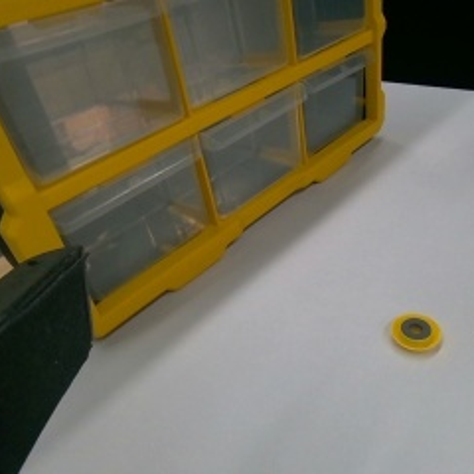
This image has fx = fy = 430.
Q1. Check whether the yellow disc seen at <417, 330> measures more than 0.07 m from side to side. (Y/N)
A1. N

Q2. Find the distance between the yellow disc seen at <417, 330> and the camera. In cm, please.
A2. 26.4

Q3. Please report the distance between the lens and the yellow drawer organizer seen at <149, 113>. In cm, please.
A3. 28.5

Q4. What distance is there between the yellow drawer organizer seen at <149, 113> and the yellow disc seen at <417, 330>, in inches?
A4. 8.7

